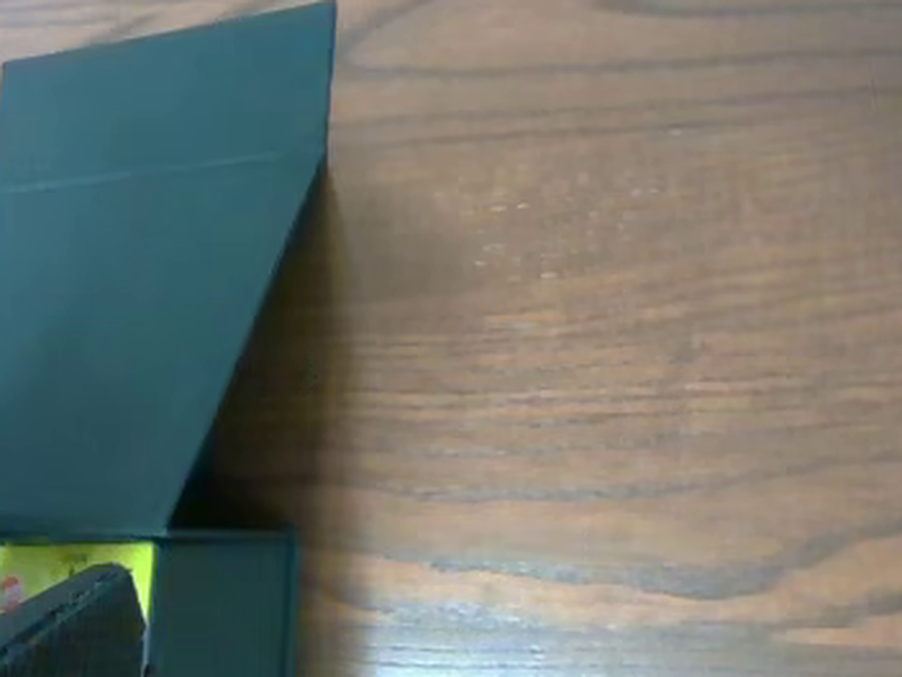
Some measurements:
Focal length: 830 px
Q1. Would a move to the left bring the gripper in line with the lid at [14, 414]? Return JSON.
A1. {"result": true}

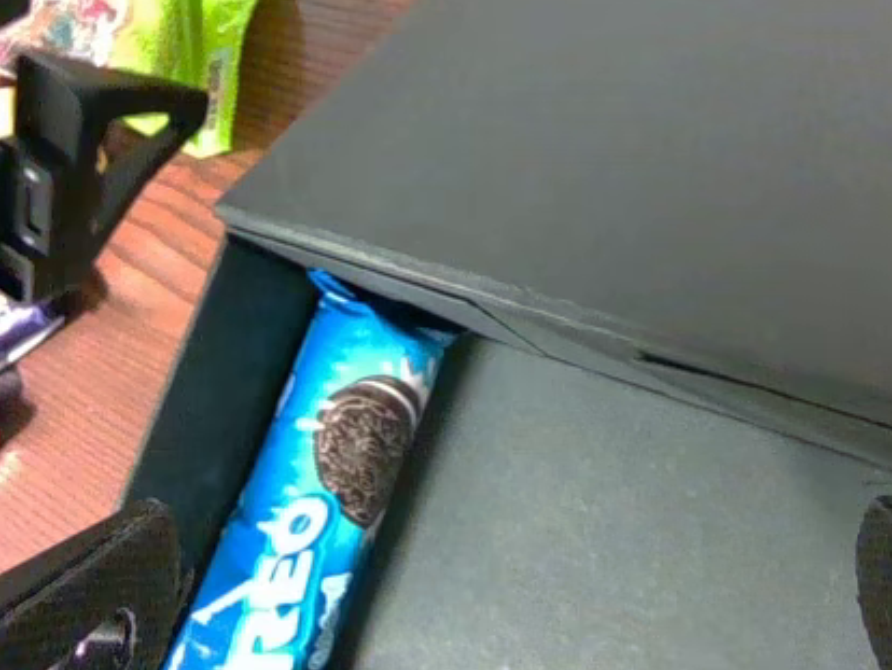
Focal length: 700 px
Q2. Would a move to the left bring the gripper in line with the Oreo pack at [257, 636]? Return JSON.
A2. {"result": true}

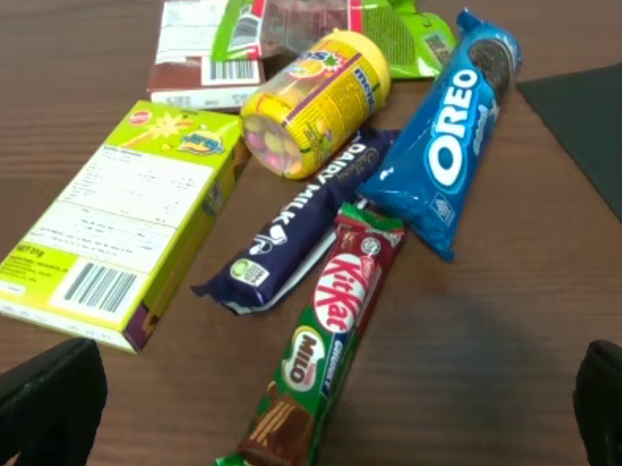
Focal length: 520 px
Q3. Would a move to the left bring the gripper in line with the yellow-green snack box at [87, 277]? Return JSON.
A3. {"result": true}

